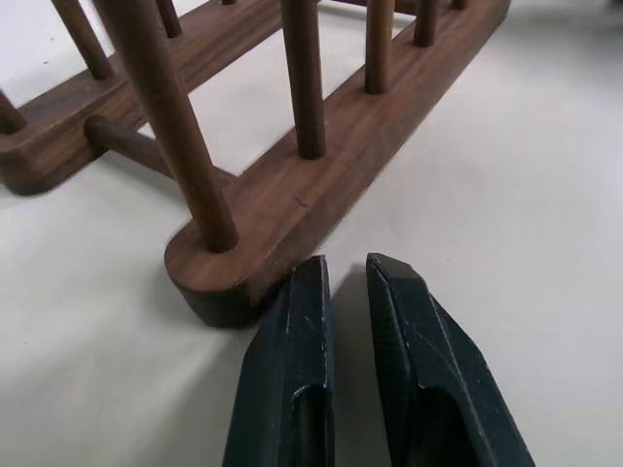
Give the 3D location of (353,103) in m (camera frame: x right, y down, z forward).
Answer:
(0.014, -0.043, 0.125)

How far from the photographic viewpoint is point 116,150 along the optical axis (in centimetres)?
14.2

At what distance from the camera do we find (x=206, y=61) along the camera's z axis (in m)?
0.179

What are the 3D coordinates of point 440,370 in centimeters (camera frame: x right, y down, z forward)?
(2.1, 2.2, 6.1)

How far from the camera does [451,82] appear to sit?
0.161 metres

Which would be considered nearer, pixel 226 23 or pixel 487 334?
pixel 487 334

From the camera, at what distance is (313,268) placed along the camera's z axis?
0.094 meters

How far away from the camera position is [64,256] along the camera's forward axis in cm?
12.1

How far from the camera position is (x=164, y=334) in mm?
101

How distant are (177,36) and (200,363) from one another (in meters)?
0.150

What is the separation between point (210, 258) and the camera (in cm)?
9.0

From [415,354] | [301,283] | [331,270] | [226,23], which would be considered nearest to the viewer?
[415,354]

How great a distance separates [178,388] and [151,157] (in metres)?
0.078

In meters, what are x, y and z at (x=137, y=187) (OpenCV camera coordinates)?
(-0.063, -0.017, 0.139)

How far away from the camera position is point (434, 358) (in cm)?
6.3

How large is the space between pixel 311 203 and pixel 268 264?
0.065 feet

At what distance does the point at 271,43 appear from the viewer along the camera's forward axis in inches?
7.99

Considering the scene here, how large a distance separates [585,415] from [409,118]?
9.9 cm

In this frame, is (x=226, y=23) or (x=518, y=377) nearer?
(x=518, y=377)

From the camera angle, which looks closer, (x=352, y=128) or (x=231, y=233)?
(x=231, y=233)

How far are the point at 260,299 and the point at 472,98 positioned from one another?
12.5cm

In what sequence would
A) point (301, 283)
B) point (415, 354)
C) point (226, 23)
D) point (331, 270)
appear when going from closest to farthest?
point (415, 354) → point (301, 283) → point (331, 270) → point (226, 23)

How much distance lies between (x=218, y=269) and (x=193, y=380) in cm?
2.9
